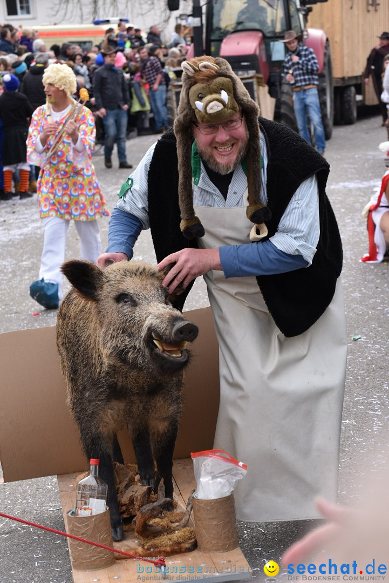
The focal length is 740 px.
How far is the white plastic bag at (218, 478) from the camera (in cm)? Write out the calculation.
Endpoints: (193, 471), (247, 471)
Real size ≈ 21.5 cm
Size in the image = 247 − 193 = 54 px
Depth = focal length × real size / size in the image = 740 × 21.5 / 54 = 294.6 cm
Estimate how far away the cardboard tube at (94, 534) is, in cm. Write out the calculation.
Endpoints: (73, 508), (73, 569)
Real size ≈ 23.4 cm
Size in the image = 569 − 508 = 61 px
Depth = focal length × real size / size in the image = 740 × 23.4 / 61 = 283.9 cm
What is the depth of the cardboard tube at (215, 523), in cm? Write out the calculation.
Endpoints: (215, 499), (215, 552)
Real size ≈ 21.1 cm
Size in the image = 552 − 499 = 53 px
Depth = focal length × real size / size in the image = 740 × 21.1 / 53 = 294.6 cm
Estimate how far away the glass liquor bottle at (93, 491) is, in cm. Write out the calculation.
Endpoints: (93, 458), (90, 516)
Real size ≈ 23.6 cm
Size in the image = √((93 − 90)² + (516 − 458)²) = 58 px
Depth = focal length × real size / size in the image = 740 × 23.6 / 58 = 301.1 cm
